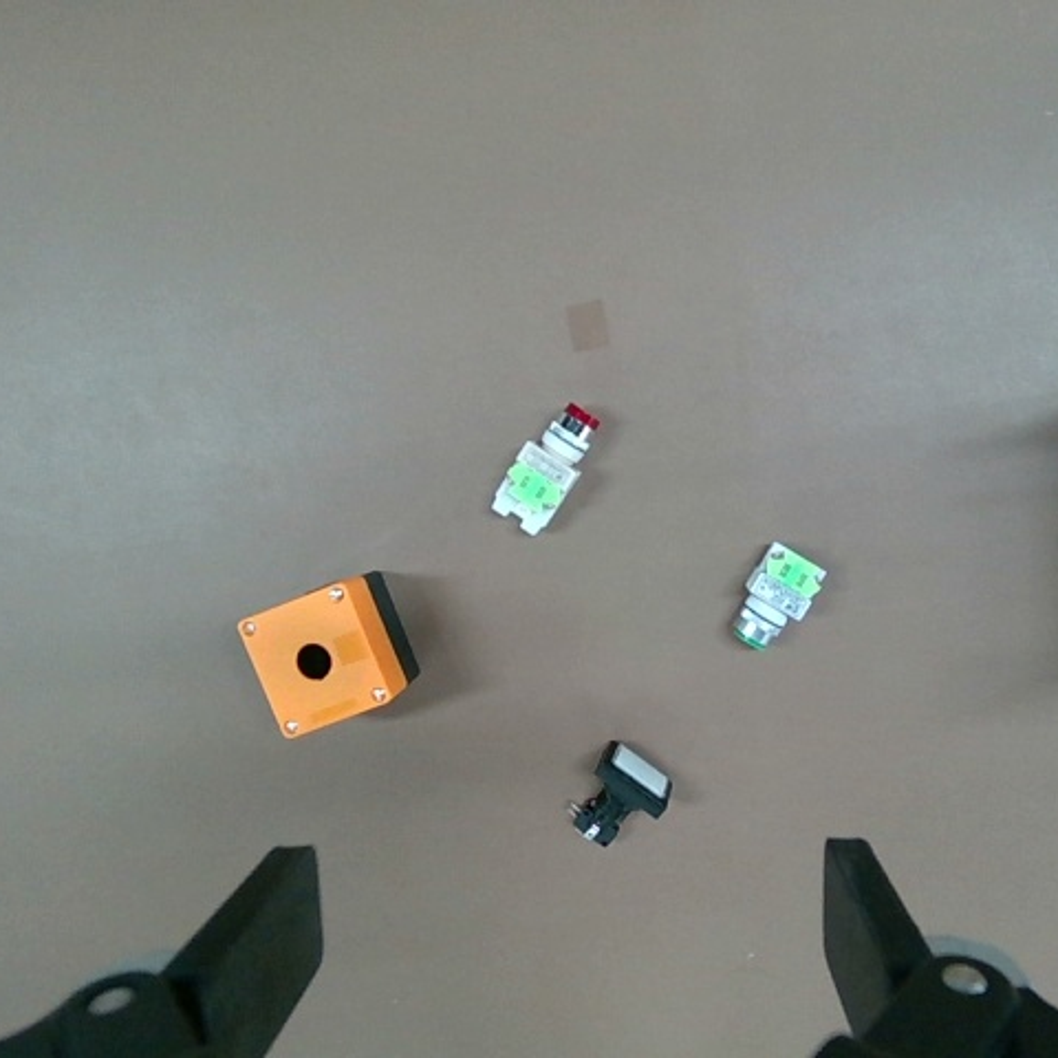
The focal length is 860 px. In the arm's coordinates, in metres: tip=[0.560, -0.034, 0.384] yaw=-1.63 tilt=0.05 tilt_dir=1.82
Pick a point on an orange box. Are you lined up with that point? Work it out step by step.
Orange box: pixel (331, 655)
Where the gripper would land: (644, 572)
Gap right in the picture ≈ -0.183 m
Gap up in the picture ≈ -0.038 m
Picture right, in the arm's axes = (cos(yaw), sin(yaw)) = (cos(-1.63), sin(-1.63)) = (-0.059, -0.998)
Picture up, in the arm's axes = (-sin(yaw), cos(yaw)) = (0.998, -0.059)
Move = gap right × picture right + gap up × picture up = -0.183 × (-0.059, -0.998) + (-0.038) × (0.998, -0.059) = (-0.027, 0.185) m
Target = tip + move = (0.560, -0.034) + (-0.027, 0.185) = (0.533, 0.151) m
Length of the move = √((-0.027)² + 0.185²) = 0.187 m
Lined up (within 0.02 m)? 0.187 ≥ 0.02, so no
